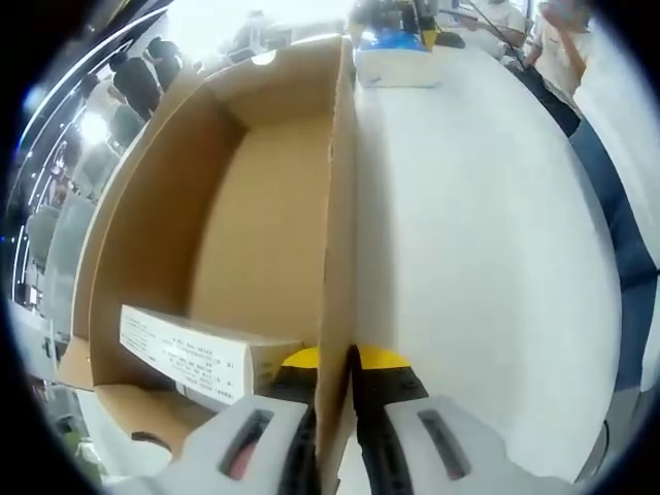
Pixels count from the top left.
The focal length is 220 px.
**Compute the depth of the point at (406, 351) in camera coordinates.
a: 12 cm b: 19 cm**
a

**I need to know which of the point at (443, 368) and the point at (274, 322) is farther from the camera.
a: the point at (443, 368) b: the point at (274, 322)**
b

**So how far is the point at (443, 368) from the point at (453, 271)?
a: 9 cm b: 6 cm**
b

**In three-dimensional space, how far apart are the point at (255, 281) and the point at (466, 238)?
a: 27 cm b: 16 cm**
b

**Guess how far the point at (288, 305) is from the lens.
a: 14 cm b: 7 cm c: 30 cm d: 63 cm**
a

